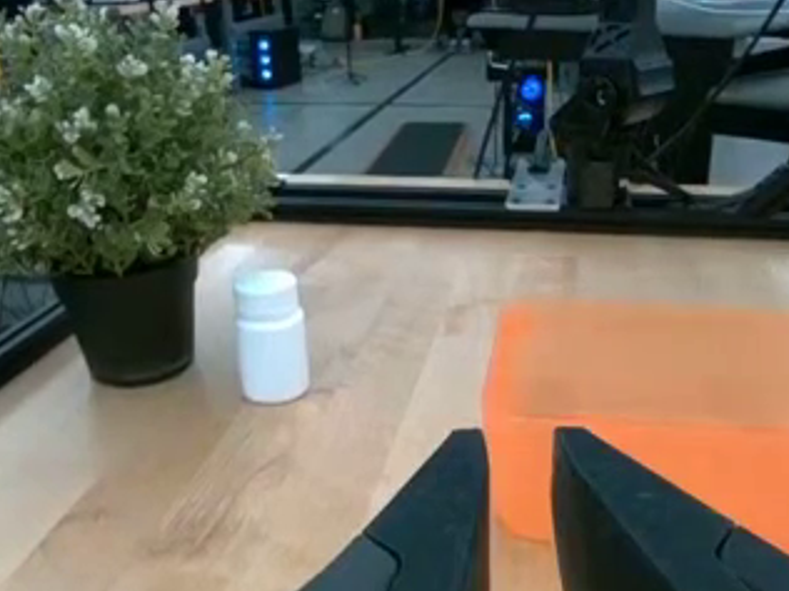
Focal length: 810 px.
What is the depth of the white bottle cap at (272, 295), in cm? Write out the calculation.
Actual span: about 3.4 cm
Edges: (235, 295), (298, 295)
Span in pixels = 298 - 235 = 63 px
Depth = focal length * actual span / span in pixels = 810 * 3.4 / 63 = 43.7 cm
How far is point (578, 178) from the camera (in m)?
0.733
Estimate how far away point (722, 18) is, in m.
1.034
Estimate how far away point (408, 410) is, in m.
0.453
